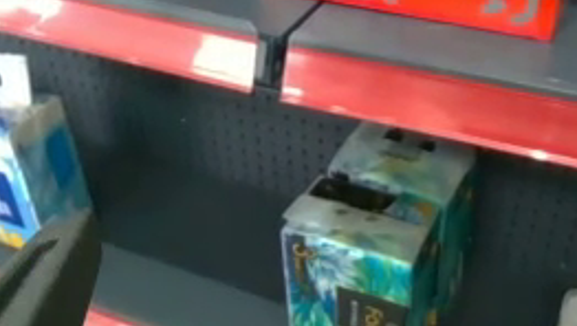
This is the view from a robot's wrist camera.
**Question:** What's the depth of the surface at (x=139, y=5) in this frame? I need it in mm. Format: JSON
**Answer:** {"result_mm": 565}

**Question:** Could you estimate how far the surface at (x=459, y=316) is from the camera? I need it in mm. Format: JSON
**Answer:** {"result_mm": 801}

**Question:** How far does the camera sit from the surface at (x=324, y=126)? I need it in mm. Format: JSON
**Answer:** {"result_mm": 874}

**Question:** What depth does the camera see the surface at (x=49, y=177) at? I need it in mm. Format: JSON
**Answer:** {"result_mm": 849}

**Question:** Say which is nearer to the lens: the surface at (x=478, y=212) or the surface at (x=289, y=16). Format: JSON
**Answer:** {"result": "surface at (x=289, y=16)"}

